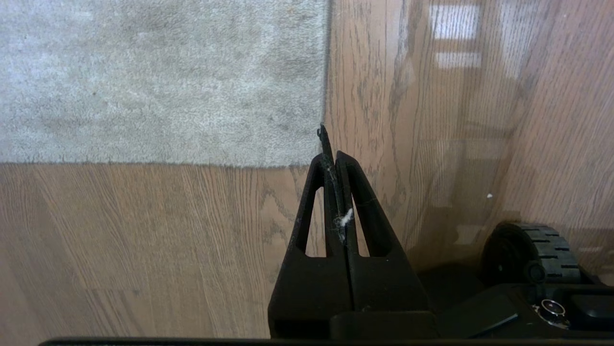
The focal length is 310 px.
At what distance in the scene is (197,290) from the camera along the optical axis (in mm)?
632

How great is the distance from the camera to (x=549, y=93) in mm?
441

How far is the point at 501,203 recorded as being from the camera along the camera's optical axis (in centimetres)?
52.1

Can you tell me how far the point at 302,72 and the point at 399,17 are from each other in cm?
14.6

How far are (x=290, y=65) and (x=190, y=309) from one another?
0.538 meters

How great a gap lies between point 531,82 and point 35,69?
0.713 meters

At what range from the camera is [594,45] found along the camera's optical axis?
41.4cm

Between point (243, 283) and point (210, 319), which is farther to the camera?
point (210, 319)

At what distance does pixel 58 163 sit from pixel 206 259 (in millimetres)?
299

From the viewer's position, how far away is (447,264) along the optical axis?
0.580 m

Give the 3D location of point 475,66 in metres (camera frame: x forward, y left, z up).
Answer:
(0.430, -0.237, 0.159)

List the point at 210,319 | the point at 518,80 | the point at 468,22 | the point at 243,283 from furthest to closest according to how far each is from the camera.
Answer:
the point at 210,319 > the point at 243,283 > the point at 518,80 > the point at 468,22

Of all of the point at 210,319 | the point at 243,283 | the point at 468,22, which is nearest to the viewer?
the point at 468,22

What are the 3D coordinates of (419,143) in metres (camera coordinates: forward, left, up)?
(0.482, -0.176, 0.056)

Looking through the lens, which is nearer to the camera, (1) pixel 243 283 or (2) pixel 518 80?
(2) pixel 518 80

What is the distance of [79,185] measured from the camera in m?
0.538

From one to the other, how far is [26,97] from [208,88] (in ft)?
0.936

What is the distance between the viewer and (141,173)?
0.519 meters

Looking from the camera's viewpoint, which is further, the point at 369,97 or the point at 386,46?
the point at 369,97

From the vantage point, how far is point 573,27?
1.329ft

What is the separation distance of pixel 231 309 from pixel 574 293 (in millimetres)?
571

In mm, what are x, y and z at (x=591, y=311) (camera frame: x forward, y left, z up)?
(335, -311, -144)

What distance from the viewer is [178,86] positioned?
44.2 cm
